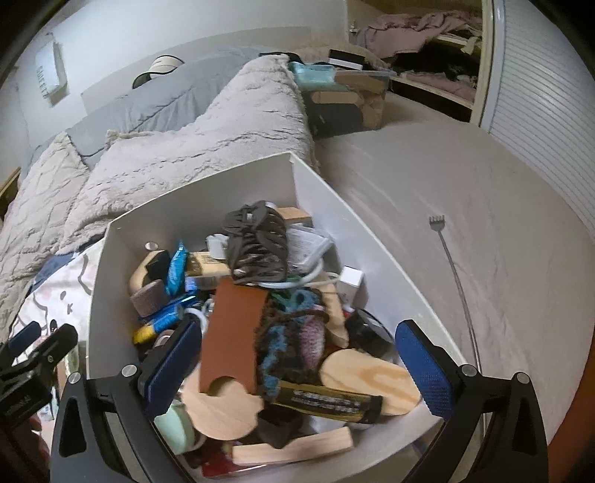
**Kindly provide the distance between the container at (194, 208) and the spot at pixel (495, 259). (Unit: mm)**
464 millimetres

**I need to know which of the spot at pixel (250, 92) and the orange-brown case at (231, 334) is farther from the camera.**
the spot at pixel (250, 92)

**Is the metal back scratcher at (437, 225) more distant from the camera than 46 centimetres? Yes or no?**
no

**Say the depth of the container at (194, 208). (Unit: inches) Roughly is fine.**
11 inches

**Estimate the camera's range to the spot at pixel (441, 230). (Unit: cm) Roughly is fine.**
33 centimetres

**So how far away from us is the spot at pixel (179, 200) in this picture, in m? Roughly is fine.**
0.25 metres

